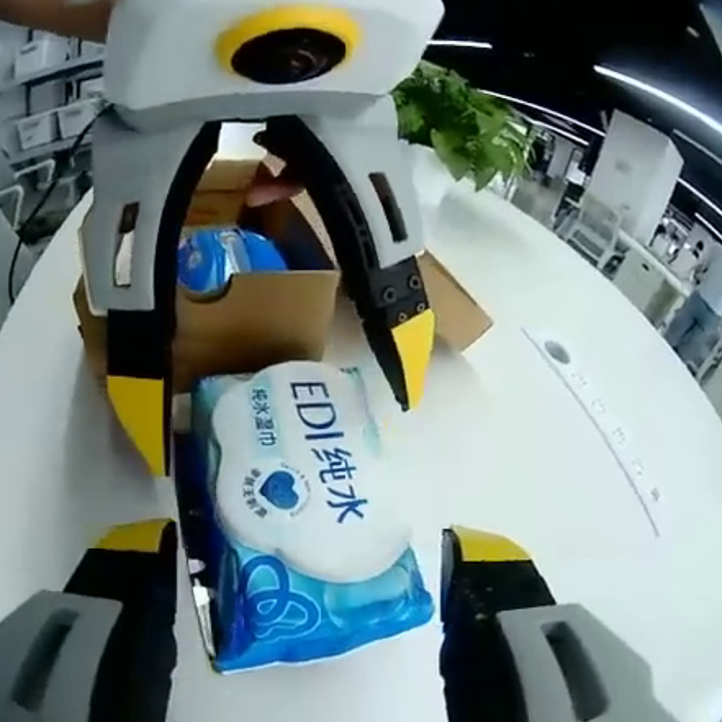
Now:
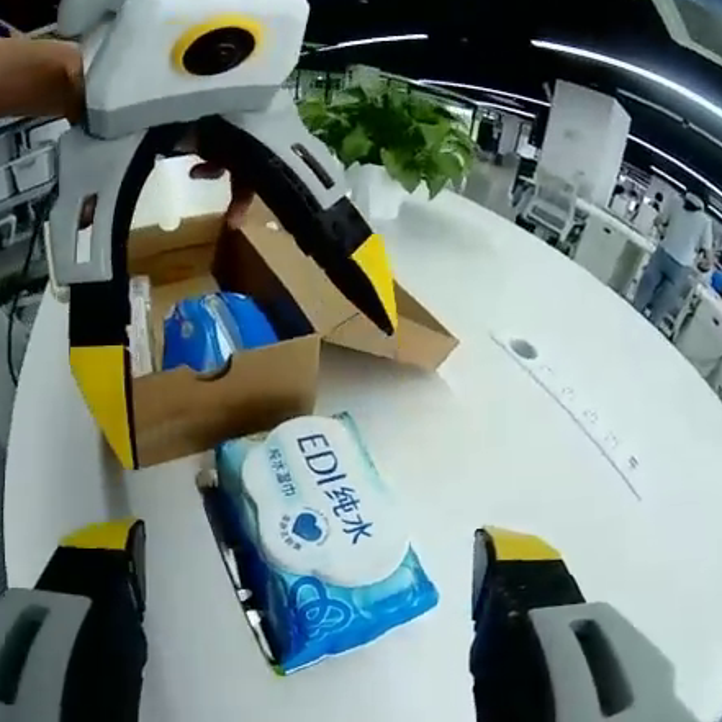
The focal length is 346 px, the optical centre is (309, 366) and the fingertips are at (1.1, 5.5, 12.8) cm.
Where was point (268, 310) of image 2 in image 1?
[285, 249]
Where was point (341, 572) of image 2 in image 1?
[314, 557]
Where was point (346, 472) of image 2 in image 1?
[344, 431]
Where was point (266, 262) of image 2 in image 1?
[300, 212]
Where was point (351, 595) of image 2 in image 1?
[322, 591]
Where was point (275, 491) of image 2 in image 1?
[250, 438]
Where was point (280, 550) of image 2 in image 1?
[238, 514]
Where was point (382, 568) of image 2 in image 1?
[369, 564]
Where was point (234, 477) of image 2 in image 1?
[205, 414]
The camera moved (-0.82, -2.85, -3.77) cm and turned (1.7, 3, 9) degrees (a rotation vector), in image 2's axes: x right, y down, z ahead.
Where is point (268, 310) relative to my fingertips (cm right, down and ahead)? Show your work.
In image 1: (285, 249)
Lens distortion: small
With the camera's turn undone = (285, 249) rotated by (-1.7, -3, -9) degrees = (250, 266)
Parallax in y = 266 - 310 = -44 px
Pixels from centre = 266 - 366 = -100 px
Depth = (focal length · move down - pixels from centre · move ahead) / parallax = (346 · (-2.85) - (-100) · (-3.77)) / (-44) = (-986.1 - 377) / (-44) = -1363.1 / (-44) = 31.0 cm
Right of the camera ≈ -3.8 cm
Down from the camera ≈ -5.1 cm
Offset = (right, down, depth) - fingertips = (-3.8, -5.1, 31.0) - (1.1, 5.5, 12.8) = (-4.9, -10.6, 18.2) cm
Between the fingers? no
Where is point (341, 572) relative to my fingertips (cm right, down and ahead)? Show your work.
In image 1: (314, 557)
Lens distortion: too large to triangulate
Estimated depth ≈ 14.1 cm
Right of the camera ≈ 1.5 cm
Down from the camera ≈ 9.6 cm
Offset = (right, down, depth) - fingertips = (1.5, 9.6, 14.1) - (1.1, 5.5, 12.8) = (0.4, 4.1, 1.3) cm
Between the fingers? no
